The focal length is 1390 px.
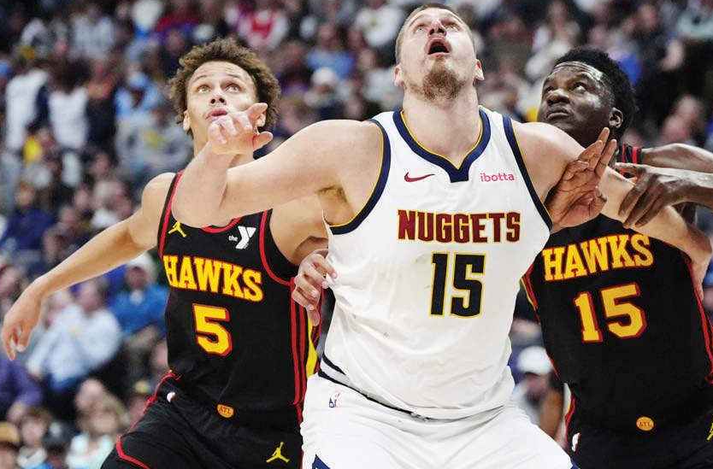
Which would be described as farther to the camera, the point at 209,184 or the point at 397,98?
the point at 397,98

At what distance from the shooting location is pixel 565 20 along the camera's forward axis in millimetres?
16719

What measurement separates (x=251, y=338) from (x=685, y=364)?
6.41 feet

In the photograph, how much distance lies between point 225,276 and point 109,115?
12.6 meters

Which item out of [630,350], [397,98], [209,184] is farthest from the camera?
[397,98]

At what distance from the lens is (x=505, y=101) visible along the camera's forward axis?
15125 millimetres

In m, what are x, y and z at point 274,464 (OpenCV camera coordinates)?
(-0.38, 1.07, 6.49)

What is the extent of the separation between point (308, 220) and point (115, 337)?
27.0ft

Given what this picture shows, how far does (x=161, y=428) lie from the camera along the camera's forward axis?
21.3 feet

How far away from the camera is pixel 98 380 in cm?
1373

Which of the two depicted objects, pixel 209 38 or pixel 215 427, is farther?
pixel 209 38

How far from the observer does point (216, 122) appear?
503 centimetres

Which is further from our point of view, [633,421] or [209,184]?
[633,421]

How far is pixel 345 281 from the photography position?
17.8ft

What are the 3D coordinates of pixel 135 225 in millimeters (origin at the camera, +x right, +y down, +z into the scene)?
(-1080, -42, 6833)

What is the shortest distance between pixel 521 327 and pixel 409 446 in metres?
7.32

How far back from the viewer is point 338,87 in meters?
17.3

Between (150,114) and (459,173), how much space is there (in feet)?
43.2

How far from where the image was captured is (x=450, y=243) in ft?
17.1

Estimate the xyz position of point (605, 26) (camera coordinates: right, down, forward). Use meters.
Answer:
(2.97, -2.48, 16.43)

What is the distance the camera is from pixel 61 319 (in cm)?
1452

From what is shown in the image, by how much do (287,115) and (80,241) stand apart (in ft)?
9.32

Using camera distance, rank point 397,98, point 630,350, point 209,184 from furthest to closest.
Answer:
point 397,98 → point 630,350 → point 209,184
